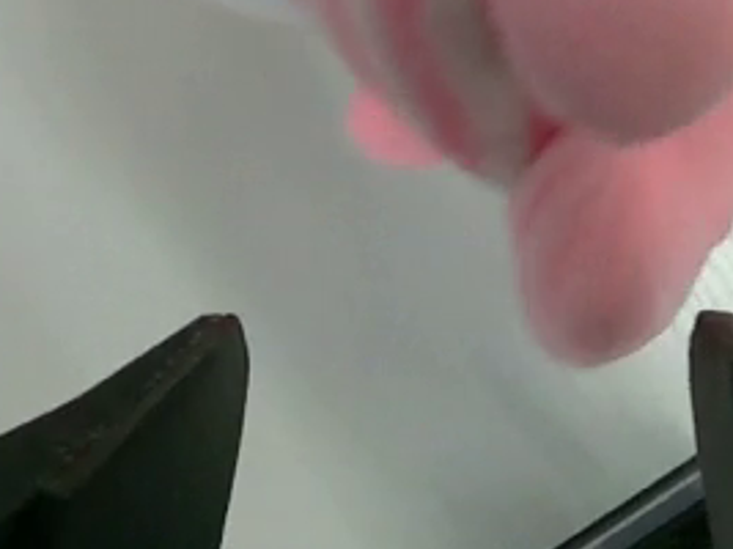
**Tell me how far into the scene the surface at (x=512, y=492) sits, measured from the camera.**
~16.5 inches.

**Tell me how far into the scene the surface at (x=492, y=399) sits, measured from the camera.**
~16.3 inches.

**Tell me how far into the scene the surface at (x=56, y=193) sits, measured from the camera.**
~17.2 inches.

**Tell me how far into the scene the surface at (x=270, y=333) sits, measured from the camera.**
~16.8 inches.

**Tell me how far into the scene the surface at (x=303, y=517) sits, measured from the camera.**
~17.2 inches.

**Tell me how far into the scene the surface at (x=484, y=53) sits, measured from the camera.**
~5.0 inches.

